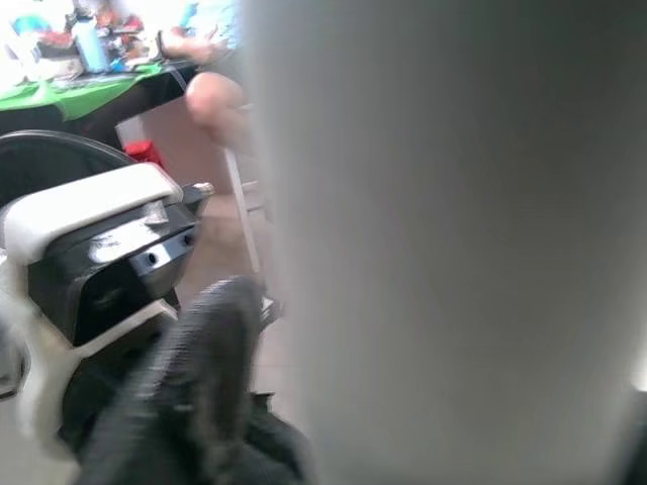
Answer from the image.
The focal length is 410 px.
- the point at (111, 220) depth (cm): 12.1
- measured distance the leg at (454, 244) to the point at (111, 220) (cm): 10.5
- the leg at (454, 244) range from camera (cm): 4.9
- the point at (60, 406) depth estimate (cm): 14.0
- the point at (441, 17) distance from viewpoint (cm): 4.4
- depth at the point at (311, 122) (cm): 4.8
